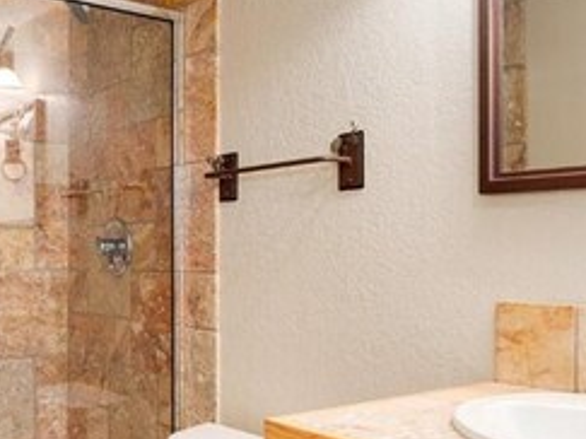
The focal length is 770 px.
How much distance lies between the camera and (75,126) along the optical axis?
2.59 m

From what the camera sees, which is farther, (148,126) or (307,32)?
(148,126)

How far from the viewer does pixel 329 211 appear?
75.0 inches

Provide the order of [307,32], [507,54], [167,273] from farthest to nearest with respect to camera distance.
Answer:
[167,273] → [307,32] → [507,54]

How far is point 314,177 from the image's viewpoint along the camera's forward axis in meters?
1.94

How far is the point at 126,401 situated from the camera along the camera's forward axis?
2.50 m

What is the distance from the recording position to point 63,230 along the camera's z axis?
264cm

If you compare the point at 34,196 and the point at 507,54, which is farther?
the point at 34,196

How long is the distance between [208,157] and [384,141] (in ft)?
2.19

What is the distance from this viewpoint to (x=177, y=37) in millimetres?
2398

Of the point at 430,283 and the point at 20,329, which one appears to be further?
the point at 20,329

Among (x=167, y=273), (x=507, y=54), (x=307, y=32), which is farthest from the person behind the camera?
(x=167, y=273)

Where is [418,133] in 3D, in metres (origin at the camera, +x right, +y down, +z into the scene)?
(0.26, -0.18, 1.72)

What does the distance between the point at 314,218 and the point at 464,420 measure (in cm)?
89

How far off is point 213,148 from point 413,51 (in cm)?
74

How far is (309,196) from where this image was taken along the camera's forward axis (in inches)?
77.0

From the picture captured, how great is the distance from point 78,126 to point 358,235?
121cm

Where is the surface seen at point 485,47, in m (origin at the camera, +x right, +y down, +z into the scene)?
(0.37, -0.33, 1.58)

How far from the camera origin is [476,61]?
1614mm

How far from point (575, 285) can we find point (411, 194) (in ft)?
1.34

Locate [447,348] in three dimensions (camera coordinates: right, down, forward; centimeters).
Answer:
(31, 27, 164)

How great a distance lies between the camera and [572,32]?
1494mm

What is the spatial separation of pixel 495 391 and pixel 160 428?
1281mm
